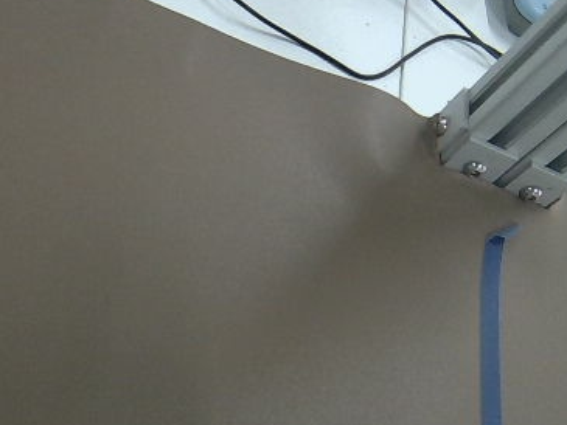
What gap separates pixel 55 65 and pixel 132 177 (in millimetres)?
58

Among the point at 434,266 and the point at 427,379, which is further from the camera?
the point at 434,266

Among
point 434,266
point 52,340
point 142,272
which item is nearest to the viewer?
point 52,340

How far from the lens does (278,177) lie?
309 mm

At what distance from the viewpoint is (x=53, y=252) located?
0.816 feet

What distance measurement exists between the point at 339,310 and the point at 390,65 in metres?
0.32

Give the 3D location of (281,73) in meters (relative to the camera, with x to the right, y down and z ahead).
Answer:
(-0.001, -0.065, 0.343)

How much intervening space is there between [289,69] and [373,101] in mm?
44

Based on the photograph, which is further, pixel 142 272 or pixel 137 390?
pixel 142 272

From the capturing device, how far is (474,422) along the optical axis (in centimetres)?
28.5

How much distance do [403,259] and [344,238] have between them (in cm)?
2.9

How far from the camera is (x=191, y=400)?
9.51 inches

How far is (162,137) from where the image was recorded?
0.29 m

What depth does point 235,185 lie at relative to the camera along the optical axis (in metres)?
0.30

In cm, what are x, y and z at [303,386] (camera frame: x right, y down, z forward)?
(0.7, 6.4, 26.2)

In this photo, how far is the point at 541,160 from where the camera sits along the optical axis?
0.34 meters

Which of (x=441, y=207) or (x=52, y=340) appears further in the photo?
(x=441, y=207)

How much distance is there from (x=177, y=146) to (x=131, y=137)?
0.02 metres

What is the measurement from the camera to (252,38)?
51.1cm

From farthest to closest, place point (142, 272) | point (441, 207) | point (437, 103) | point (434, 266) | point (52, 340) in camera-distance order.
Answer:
point (437, 103)
point (441, 207)
point (434, 266)
point (142, 272)
point (52, 340)

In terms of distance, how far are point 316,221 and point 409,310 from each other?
5.3cm

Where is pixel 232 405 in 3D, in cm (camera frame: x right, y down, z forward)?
(-1.8, 6.7, 24.7)

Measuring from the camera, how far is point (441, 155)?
0.35 meters
